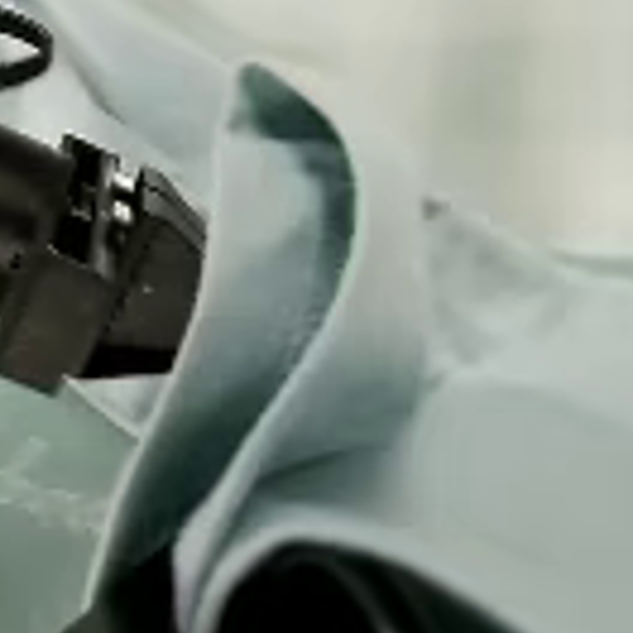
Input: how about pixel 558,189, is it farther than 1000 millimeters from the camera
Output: no
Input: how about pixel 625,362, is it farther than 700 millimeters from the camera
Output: no
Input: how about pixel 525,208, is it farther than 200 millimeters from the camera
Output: yes
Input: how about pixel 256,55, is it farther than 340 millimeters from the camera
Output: yes
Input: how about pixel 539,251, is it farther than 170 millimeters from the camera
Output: yes
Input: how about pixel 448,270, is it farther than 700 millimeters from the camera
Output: no
